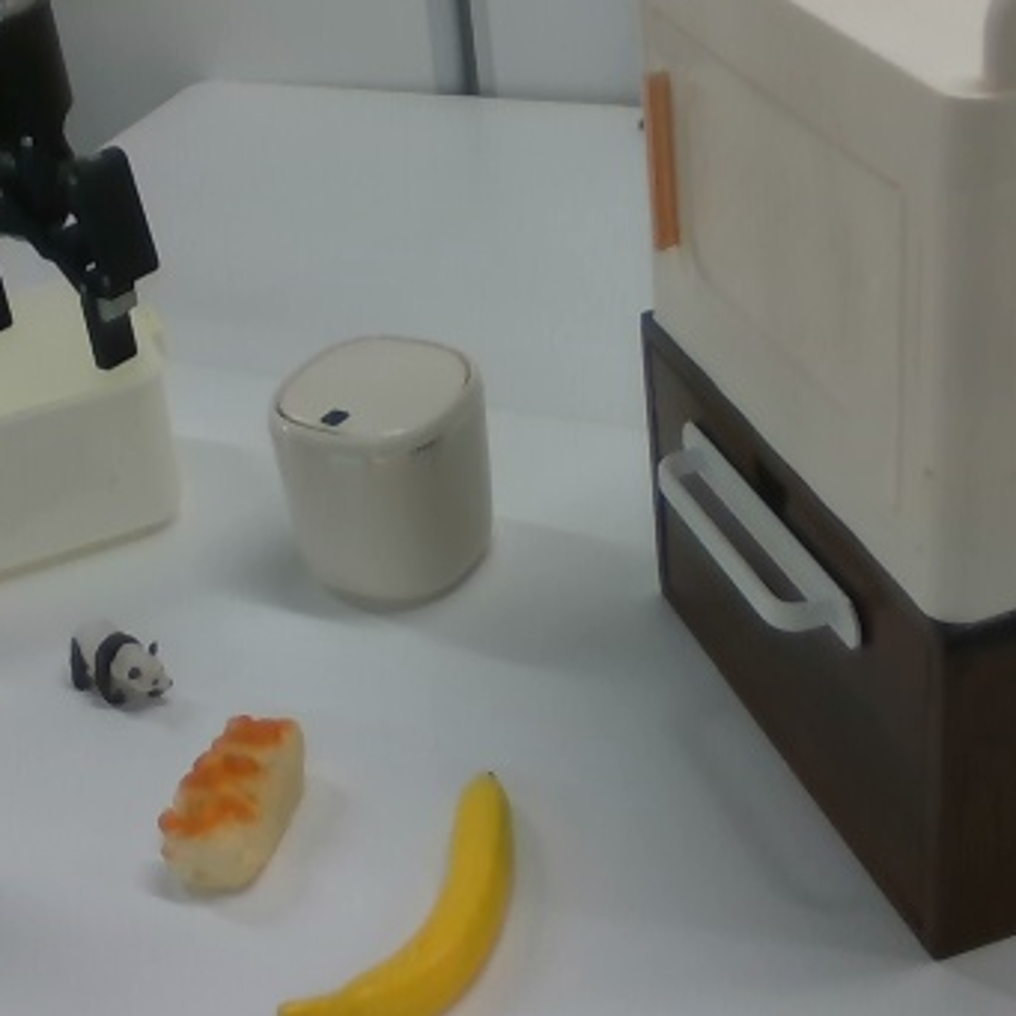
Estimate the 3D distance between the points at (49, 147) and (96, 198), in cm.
3.7
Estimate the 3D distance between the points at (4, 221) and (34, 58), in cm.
8.3
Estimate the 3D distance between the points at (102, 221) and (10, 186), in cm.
5.4
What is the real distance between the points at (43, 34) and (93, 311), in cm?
12.4
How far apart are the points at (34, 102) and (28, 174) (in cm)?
3.3
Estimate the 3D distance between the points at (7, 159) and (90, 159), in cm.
4.7
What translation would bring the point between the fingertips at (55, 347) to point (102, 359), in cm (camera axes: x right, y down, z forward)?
3.0, 0.9, -3.9
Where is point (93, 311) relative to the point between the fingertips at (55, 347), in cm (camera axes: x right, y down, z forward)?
2.8, -1.2, -5.0
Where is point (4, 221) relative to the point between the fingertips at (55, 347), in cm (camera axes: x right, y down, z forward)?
-1.5, -5.4, -4.2
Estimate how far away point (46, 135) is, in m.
0.80
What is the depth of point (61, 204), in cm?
82.7
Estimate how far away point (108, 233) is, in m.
0.80
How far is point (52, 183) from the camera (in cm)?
80.6
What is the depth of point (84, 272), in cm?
81.7
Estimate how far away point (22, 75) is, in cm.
78.7
